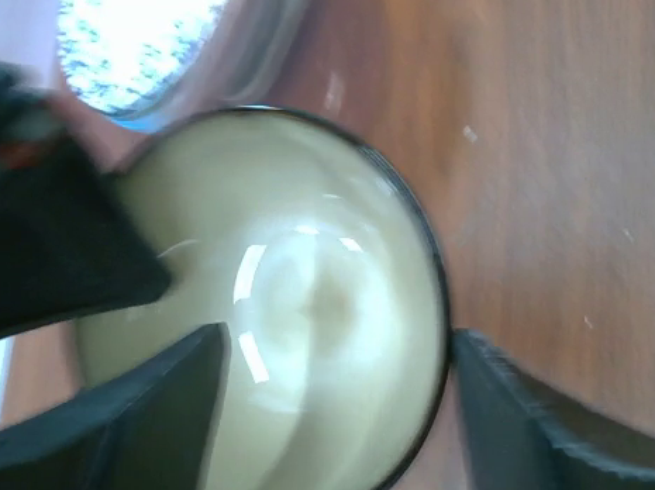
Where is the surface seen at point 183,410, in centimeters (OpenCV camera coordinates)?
(-3.0, 3.4, 11.6)

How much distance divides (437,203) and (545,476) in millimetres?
271

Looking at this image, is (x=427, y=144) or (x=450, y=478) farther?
(x=427, y=144)

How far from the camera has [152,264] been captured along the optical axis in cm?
19.8

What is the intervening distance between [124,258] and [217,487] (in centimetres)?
8.4

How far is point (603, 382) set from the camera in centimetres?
26.3

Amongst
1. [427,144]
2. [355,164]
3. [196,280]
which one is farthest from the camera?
[427,144]

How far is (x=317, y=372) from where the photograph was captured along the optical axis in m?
0.206

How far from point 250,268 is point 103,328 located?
56 mm

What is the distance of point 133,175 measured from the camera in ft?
0.622

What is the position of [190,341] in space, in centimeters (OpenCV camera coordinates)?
(-3.2, 2.2, 13.0)

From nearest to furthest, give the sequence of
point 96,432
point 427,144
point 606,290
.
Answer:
point 96,432
point 606,290
point 427,144

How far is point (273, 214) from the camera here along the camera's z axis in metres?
0.206

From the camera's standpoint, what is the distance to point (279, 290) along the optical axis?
0.217 m

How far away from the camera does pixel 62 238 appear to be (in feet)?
0.537

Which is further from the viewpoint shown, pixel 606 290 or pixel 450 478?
pixel 450 478

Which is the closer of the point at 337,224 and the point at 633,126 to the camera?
the point at 337,224

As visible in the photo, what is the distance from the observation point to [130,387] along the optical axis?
10.1cm

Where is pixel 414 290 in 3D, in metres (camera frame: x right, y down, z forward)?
(0.028, 0.015, 0.176)

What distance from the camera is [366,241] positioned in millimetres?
193

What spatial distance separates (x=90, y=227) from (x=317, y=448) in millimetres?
104

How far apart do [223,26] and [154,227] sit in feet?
0.767

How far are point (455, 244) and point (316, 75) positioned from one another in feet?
0.580
